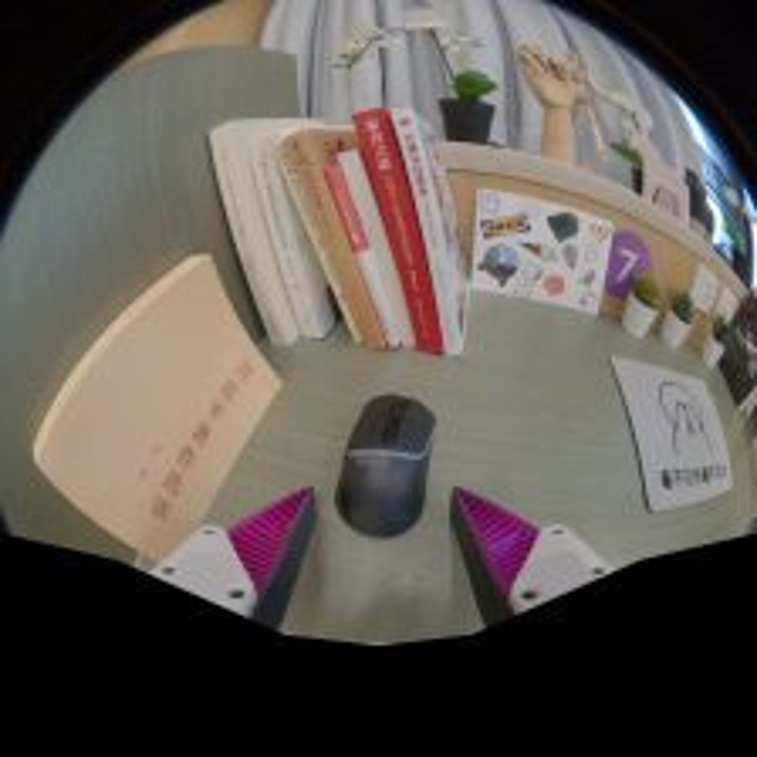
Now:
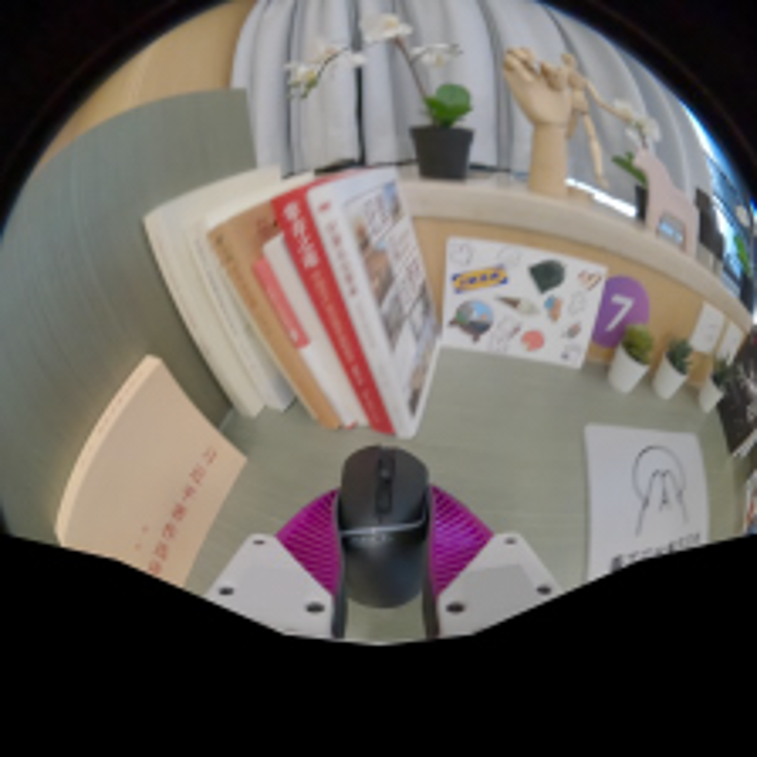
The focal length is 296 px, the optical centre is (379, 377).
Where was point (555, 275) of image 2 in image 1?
[571, 226]
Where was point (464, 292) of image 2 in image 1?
[492, 237]
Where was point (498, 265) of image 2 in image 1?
[522, 214]
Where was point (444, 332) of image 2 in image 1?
[474, 275]
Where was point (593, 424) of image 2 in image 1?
[617, 355]
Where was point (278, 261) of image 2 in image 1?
[351, 167]
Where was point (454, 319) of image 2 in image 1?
[483, 263]
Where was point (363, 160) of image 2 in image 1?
hidden
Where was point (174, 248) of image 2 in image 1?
[238, 157]
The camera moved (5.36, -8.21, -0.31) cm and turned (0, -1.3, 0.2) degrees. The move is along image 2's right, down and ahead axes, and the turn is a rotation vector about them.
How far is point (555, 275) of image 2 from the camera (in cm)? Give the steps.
Same point in image 1: (571, 226)
Lens distortion: too large to triangulate
Depth ~ 28.9 cm
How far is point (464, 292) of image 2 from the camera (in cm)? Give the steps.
Same point in image 1: (492, 237)
Lens distortion: too large to triangulate
Depth ~ 33.9 cm
